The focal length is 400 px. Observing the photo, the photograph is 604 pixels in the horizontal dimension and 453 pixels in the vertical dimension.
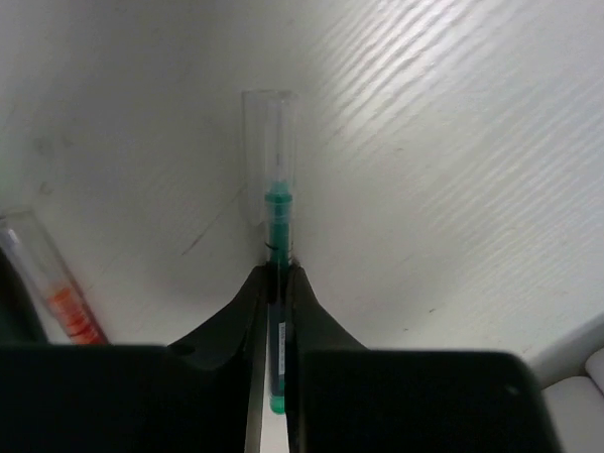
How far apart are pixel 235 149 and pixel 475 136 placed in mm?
75

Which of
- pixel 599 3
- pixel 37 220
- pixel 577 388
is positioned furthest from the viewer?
pixel 577 388

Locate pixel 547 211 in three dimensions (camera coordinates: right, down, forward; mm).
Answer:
(86, -5, 139)

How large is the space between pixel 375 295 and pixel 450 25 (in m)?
0.096

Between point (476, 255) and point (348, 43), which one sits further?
point (476, 255)

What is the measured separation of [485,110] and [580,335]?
0.118 metres

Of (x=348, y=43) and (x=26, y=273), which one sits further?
(x=26, y=273)

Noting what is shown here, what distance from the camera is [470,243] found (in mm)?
145

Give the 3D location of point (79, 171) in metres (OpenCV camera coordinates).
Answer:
(-0.072, -0.018, 0.126)

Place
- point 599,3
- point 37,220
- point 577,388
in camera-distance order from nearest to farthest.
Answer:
point 599,3
point 37,220
point 577,388

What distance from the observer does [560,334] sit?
0.171m

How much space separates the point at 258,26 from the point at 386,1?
0.113ft

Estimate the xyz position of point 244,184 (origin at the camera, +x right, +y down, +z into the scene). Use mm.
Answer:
(-19, -14, 130)

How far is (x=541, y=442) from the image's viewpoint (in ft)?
0.097

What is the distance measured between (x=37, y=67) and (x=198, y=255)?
7.5cm

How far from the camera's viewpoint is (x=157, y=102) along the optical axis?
116mm

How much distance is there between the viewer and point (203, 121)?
0.390ft

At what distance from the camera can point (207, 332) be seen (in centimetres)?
8.4

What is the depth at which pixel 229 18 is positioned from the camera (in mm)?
105

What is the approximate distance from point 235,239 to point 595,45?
0.405 ft

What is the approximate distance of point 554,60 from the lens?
0.113 m

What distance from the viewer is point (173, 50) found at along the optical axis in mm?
108

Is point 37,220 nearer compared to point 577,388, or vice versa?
point 37,220
